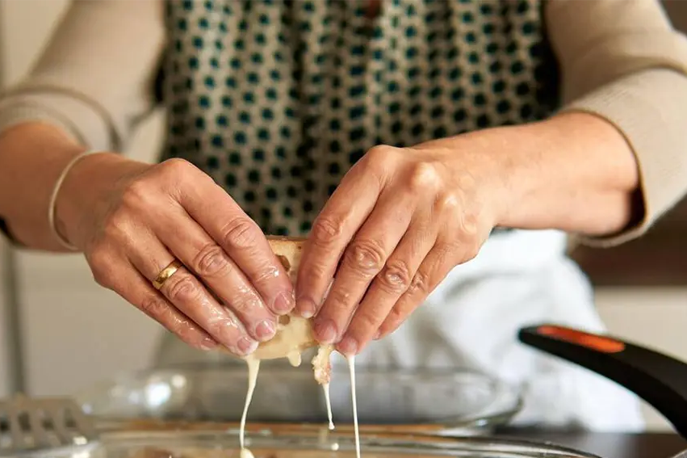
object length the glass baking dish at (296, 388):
309 millimeters
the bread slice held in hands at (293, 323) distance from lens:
734 millimeters
